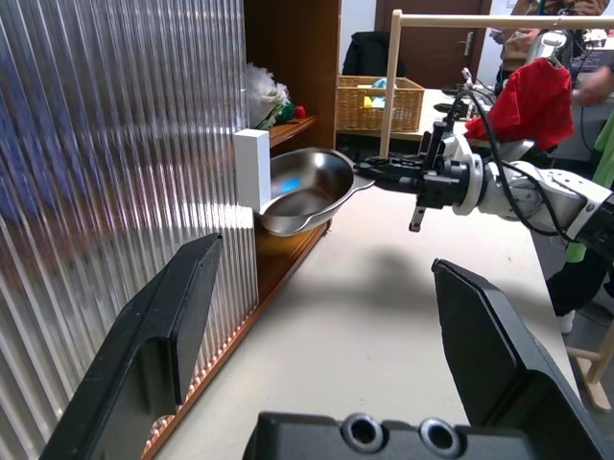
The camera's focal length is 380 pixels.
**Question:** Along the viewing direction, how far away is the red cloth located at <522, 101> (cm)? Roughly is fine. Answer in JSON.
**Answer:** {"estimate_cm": 95}

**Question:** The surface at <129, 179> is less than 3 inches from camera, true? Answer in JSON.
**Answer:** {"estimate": false}

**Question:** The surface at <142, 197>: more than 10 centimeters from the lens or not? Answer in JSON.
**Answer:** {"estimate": true}

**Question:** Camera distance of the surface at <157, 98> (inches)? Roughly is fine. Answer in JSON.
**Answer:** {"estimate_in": 8}

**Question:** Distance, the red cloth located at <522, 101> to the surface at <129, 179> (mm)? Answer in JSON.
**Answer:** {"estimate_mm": 1035}

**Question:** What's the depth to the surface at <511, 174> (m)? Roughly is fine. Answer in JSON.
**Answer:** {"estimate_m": 0.38}

